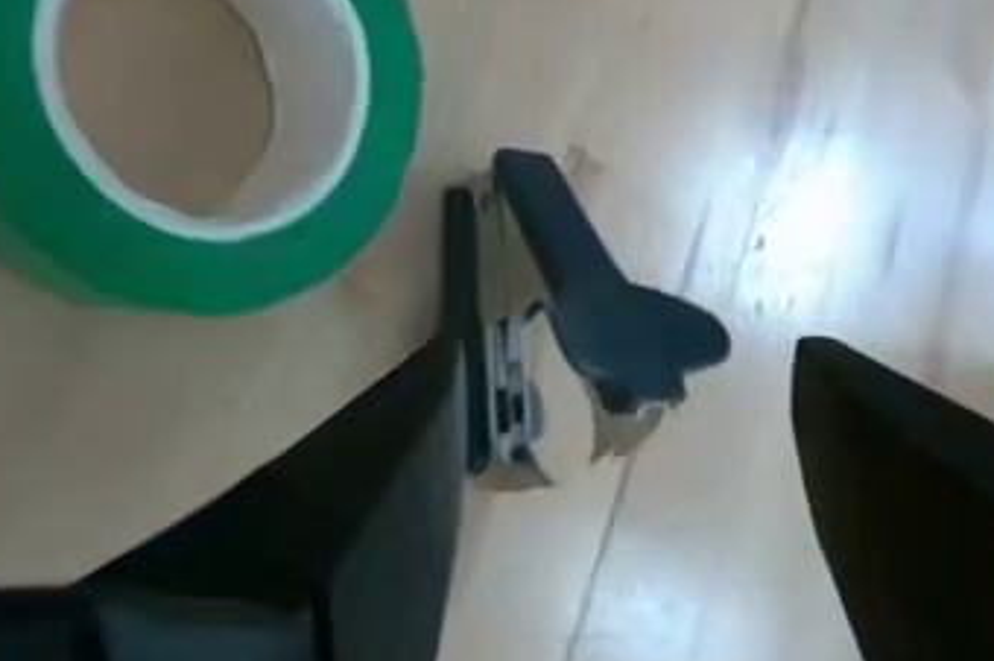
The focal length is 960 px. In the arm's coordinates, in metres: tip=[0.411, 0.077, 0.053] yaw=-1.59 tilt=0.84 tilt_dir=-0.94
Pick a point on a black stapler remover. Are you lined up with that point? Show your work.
Black stapler remover: pixel (559, 314)
Where the gripper would land if lowered vertically: (366, 374)
Offset right in the image ≈ 0.012 m
Offset up in the image ≈ 0.010 m
Image right, in the arm's axes = (cos(yaw), sin(yaw)) = (cos(-1.59), sin(-1.59)) = (-0.019, -1.000)
Image up, in the arm's axes = (-sin(yaw), cos(yaw)) = (1.000, -0.019)
Move = offset right × image right + offset up × image up = 0.012 × (-0.019, -1.000) + 0.010 × (1.000, -0.019) = (0.010, -0.012) m
Goal = tip + move = (0.411, 0.077) + (0.010, -0.012) = (0.421, 0.065) m
Distance to move = √(0.010² + (-0.012)²) = 0.016 m
Lined up (within 0.02 m)? 0.016 < 0.02, so yes
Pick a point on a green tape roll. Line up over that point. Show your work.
Green tape roll: pixel (159, 59)
Where the gripper would land if lowered vertically: (366, 374)
Offset right in the image ≈ -0.037 m
Offset up in the image ≈ 0.046 m
Image right, in the arm's axes = (cos(yaw), sin(yaw)) = (cos(-1.59), sin(-1.59)) = (-0.019, -1.000)
Image up, in the arm's axes = (-sin(yaw), cos(yaw)) = (1.000, -0.019)
Move = offset right × image right + offset up × image up = -0.037 × (-0.019, -1.000) + 0.046 × (1.000, -0.019) = (0.047, 0.036) m
Goal = tip + move = (0.411, 0.077) + (0.047, 0.036) = (0.458, 0.113) m
Distance to move = √(0.047² + 0.036²) = 0.059 m
Lined up to begin with (within 0.02 m)? 0.059 ≥ 0.02, so no
